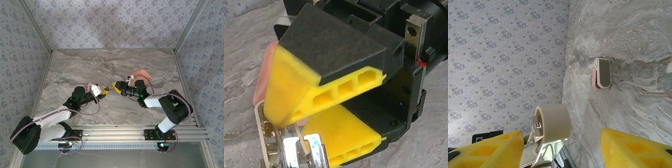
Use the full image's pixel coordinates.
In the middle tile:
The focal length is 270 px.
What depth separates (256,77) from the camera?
0.47 metres

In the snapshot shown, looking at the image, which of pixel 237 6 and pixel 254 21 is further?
pixel 237 6

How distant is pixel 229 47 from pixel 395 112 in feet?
1.58

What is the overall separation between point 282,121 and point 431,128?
25.4 centimetres

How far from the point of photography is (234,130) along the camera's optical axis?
373 millimetres

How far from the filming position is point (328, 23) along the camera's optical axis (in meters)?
0.14

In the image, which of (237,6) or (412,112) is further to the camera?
(237,6)

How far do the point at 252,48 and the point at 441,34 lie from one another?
45.4 cm

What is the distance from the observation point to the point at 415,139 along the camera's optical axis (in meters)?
0.33

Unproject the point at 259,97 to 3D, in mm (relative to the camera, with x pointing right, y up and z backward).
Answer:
(-105, -18, -368)

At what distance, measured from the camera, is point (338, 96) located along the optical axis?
0.451ft

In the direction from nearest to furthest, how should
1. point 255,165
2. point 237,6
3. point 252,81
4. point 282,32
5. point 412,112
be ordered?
point 412,112 < point 282,32 < point 255,165 < point 252,81 < point 237,6

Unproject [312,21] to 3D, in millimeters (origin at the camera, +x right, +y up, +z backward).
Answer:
(-12, 33, -145)

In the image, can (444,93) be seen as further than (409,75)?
Yes

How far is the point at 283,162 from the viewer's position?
91mm

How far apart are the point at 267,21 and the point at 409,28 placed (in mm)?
560

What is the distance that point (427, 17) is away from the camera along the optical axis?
0.15 m

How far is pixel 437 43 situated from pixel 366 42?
0.07 metres

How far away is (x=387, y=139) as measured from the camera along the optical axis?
19.9 centimetres

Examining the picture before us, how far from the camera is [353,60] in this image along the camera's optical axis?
127 millimetres

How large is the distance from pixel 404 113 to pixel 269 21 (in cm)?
54.9

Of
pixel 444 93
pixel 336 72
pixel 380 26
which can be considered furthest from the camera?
pixel 444 93

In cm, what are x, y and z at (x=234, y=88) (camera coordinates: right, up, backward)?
(-17.3, -0.8, -45.3)
